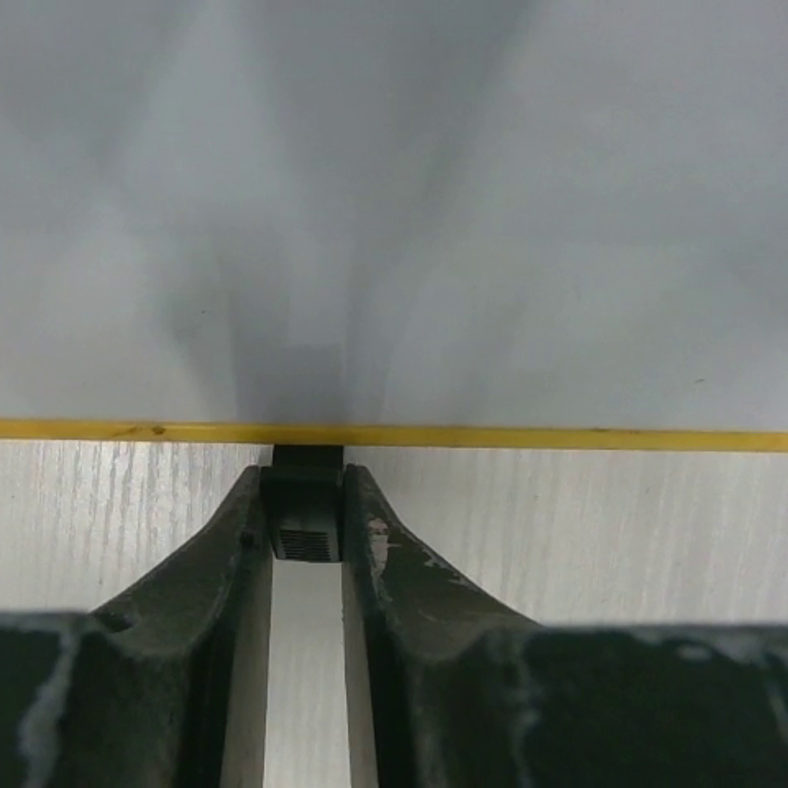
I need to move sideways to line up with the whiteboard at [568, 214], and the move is 0.05 metres to the right.
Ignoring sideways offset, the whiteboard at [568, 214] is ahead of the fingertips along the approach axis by 0.04 metres.
